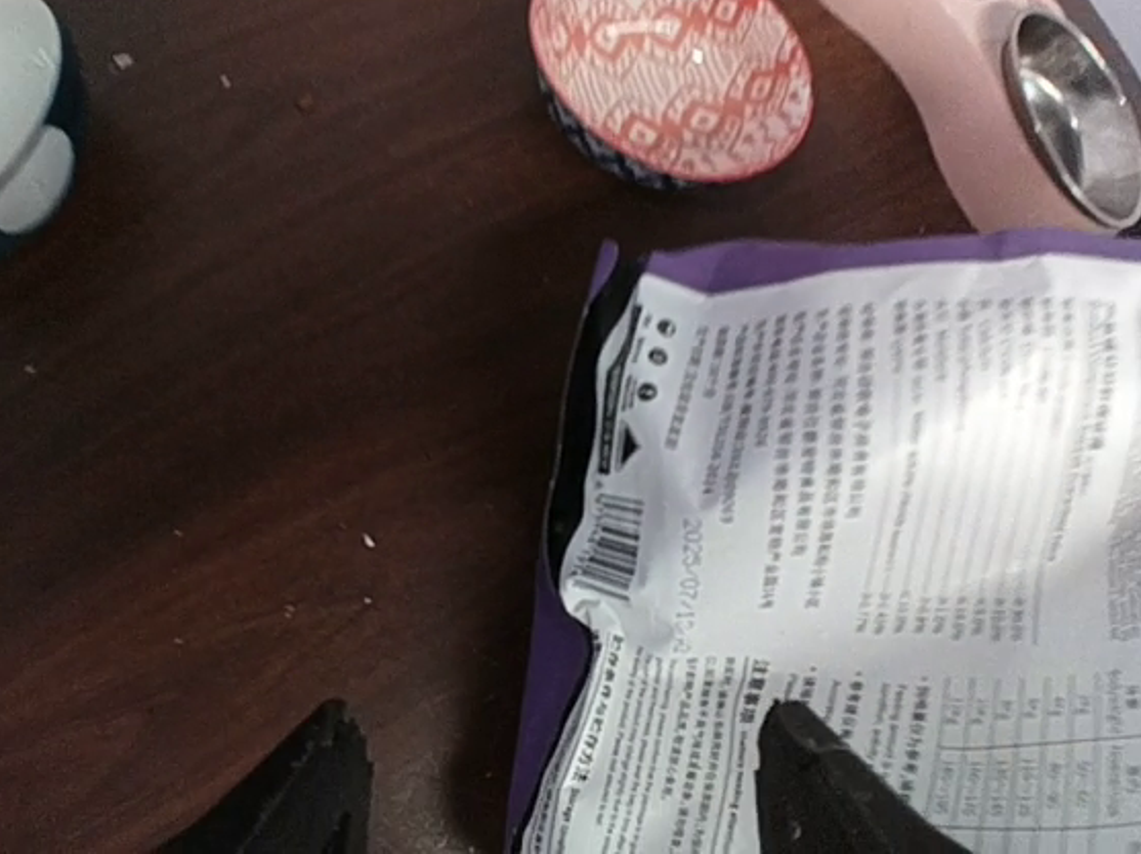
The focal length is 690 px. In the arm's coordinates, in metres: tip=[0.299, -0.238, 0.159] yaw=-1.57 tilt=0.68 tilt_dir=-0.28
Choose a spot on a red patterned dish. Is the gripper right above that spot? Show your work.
Red patterned dish: pixel (672, 66)
Where the gripper would land: (471, 620)
Error right in the image ≈ 0.080 m
Error up in the image ≈ 0.234 m
Image right, in the arm's axes = (cos(yaw), sin(yaw)) = (cos(-1.57), sin(-1.57)) = (0.001, -1.000)
Image up, in the arm's axes = (-sin(yaw), cos(yaw)) = (1.000, 0.001)
Move = error right × image right + error up × image up = 0.080 × (0.001, -1.000) + 0.234 × (1.000, 0.001) = (0.234, -0.080) m
Goal = tip + move = (0.299, -0.238) + (0.234, -0.080) = (0.533, -0.318) m
Distance to move = √(0.234² + (-0.080)²) = 0.247 m
Lined up (within 0.02 m)? 0.247 ≥ 0.02, so no
